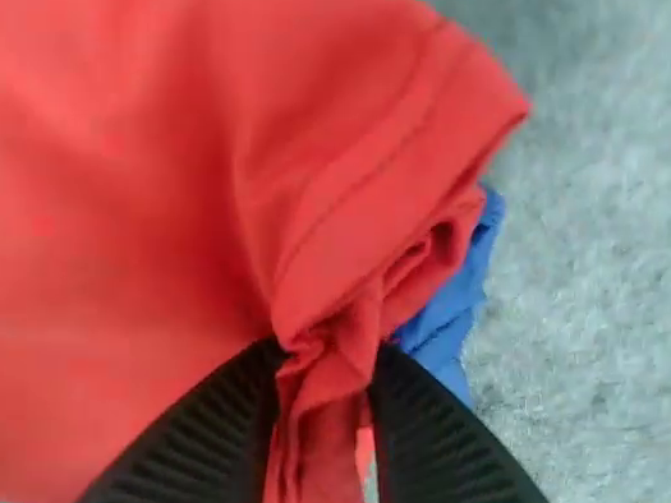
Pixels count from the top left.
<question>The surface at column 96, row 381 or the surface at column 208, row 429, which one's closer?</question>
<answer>surface at column 208, row 429</answer>
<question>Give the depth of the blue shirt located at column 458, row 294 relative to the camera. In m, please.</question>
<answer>0.143</answer>
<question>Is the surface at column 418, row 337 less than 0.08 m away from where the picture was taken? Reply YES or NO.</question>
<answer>NO</answer>
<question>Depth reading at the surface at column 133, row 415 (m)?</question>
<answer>0.152</answer>
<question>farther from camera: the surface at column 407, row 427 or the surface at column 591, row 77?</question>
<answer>surface at column 591, row 77</answer>
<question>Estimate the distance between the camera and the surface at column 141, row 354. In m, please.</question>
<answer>0.149</answer>
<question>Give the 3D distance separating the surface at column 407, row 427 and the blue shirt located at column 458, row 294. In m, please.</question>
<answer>0.050</answer>
